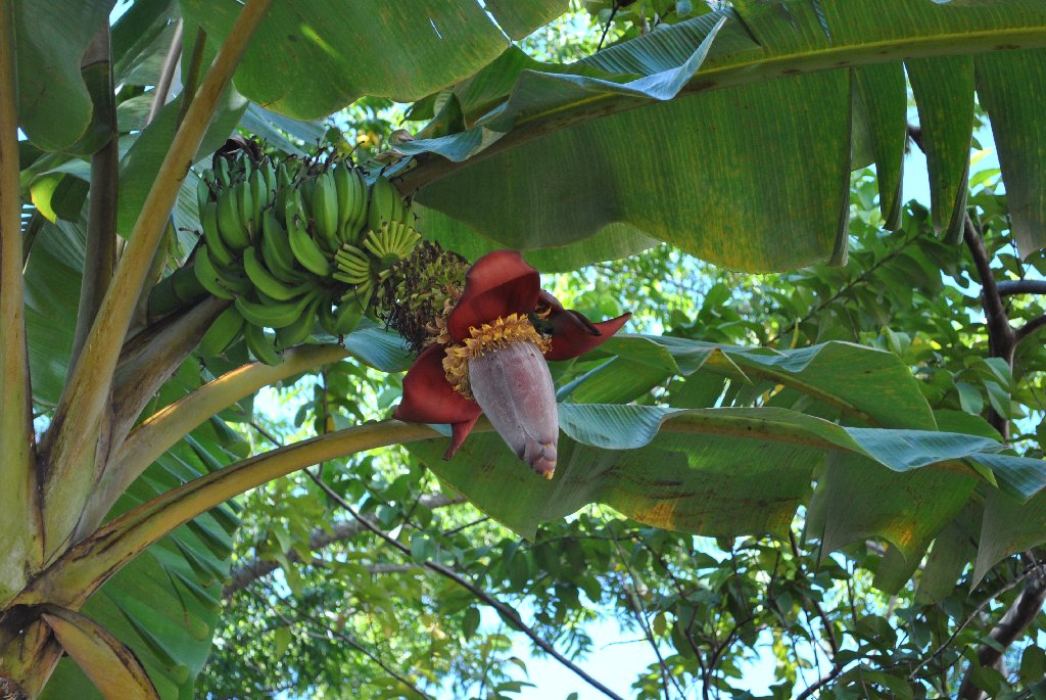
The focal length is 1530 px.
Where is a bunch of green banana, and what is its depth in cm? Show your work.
Position in the image: (294, 247)
Endpoints: (206, 289), (400, 197)
Span in pixels = √((400 - 206)² + (289 - 197)²) = 215 px
Physical span ≈ 37.2 cm
Depth = focal length · physical span / span in pixels = 1530 · 37.2 / 215 = 264.7 cm
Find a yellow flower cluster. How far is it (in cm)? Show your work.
Position in the image: (488, 344)
Endpoints: (443, 372), (530, 322)
Span in pixels = √((530 - 443)² + (372 - 322)²) = 100 px
Physical span ≈ 15.4 cm
Depth = focal length · physical span / span in pixels = 1530 · 15.4 / 100 = 235.6 cm
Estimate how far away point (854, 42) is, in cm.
285.2
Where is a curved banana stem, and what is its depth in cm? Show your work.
Position in the image: (190, 504)
Endpoints: (14, 600), (487, 428)
Span in pixels = √((487 - 14)² + (600 - 428)²) = 503 px
Physical span ≈ 82.8 cm
Depth = focal length · physical span / span in pixels = 1530 · 82.8 / 503 = 251.9 cm
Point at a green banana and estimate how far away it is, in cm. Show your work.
Position in the image: (303, 238)
Endpoints: (288, 199), (321, 276)
Span in pixels = √((321 - 288)² + (276 - 199)²) = 84 px
Physical span ≈ 14.2 cm
Depth = focal length · physical span / span in pixels = 1530 · 14.2 / 84 = 258.6 cm
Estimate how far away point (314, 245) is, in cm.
259.0
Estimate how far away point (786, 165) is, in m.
3.049
